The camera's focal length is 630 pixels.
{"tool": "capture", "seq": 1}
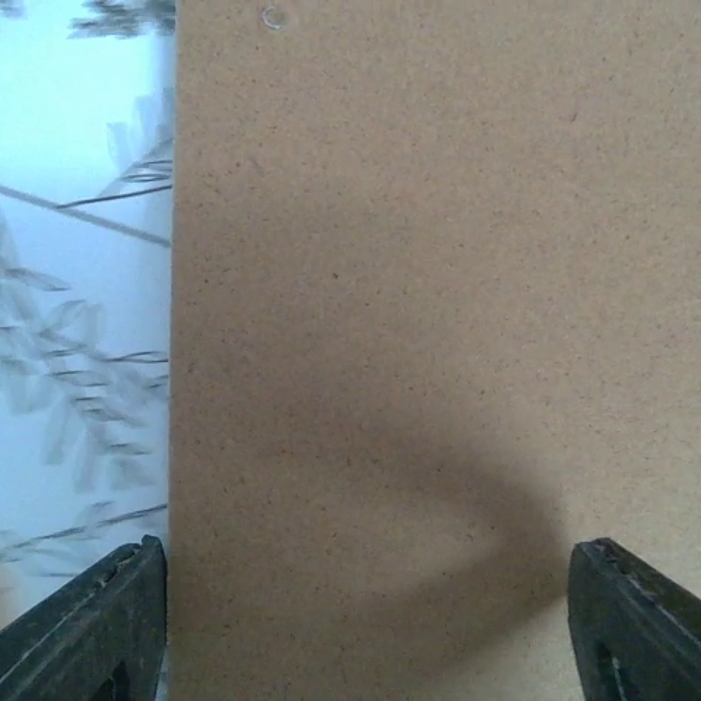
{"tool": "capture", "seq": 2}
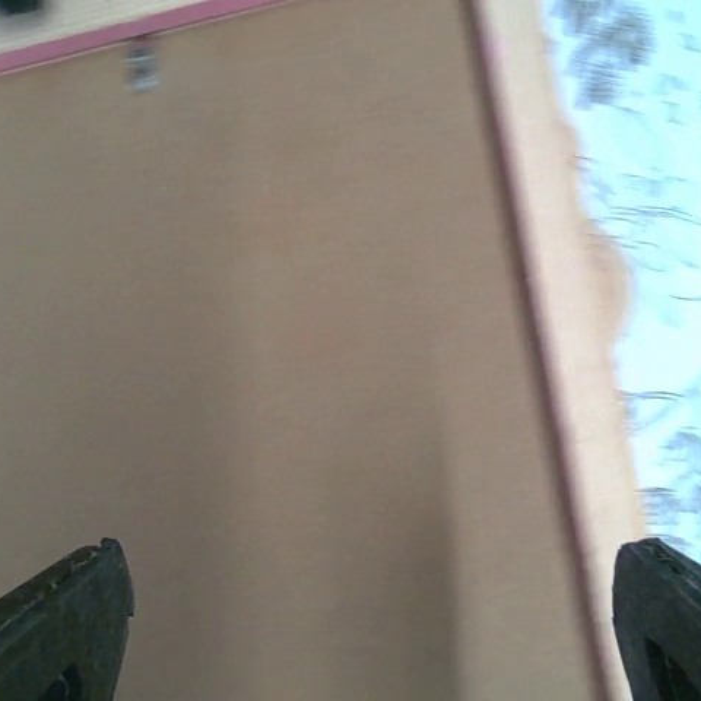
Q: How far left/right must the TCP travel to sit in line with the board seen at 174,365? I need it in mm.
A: Left: 58 millimeters
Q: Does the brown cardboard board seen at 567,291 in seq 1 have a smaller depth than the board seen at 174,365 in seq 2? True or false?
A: True
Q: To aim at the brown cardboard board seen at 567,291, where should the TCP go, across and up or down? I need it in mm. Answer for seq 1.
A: Right: 32 millimeters / up: 37 millimeters
